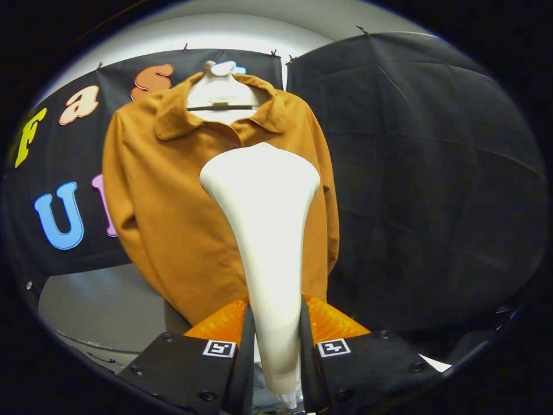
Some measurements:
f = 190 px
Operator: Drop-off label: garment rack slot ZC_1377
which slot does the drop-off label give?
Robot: The label gives garment rack slot ZC_1377.
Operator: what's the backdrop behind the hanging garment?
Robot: It's hanging in front of black cloth with colorful letters on it.
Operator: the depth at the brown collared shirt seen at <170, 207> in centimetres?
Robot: Around 25.8 centimetres
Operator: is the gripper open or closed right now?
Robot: Closed on a white object
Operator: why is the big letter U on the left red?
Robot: It isn't, the U is blue
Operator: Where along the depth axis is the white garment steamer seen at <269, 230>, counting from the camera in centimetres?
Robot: Around 11.2 centimetres
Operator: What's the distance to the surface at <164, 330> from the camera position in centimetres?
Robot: Around 18.2 centimetres
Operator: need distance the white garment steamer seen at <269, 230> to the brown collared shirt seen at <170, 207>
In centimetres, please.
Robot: Around 21.6 centimetres
